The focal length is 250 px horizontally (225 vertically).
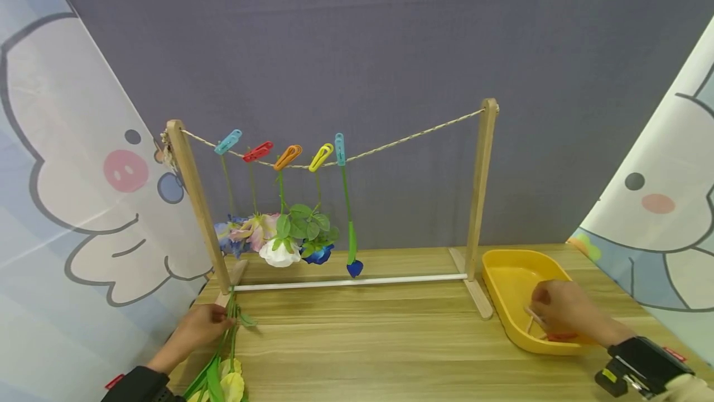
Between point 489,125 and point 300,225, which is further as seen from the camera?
point 300,225

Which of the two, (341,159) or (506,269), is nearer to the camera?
(341,159)

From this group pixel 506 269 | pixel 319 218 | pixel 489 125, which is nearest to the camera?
pixel 489 125

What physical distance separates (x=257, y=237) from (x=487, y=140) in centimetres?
45.6

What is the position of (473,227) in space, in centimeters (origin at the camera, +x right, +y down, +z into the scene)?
(22.9, 5.9, 50.3)

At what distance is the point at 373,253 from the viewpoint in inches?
27.84

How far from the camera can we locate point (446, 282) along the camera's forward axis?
60.5 cm

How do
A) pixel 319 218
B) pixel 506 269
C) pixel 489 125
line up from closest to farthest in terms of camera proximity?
pixel 489 125 → pixel 319 218 → pixel 506 269

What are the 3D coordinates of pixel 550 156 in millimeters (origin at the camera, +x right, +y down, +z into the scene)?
(412, -106, 543)

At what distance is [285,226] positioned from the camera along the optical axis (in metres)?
0.458

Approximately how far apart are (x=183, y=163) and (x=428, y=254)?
607 millimetres

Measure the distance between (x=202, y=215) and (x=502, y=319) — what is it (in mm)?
635

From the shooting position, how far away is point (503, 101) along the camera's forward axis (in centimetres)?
48.1

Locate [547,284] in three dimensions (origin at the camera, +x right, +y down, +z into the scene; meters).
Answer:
(0.356, 0.175, 0.474)

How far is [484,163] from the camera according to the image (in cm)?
41.4

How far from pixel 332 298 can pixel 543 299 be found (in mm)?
435

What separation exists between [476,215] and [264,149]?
1.315ft

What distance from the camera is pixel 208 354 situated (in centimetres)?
48.9

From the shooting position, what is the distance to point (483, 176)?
0.429m

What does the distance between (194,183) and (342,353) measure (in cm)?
44.2

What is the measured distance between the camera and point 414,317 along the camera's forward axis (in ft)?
1.772

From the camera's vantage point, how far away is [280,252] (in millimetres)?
477

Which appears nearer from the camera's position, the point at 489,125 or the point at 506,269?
the point at 489,125
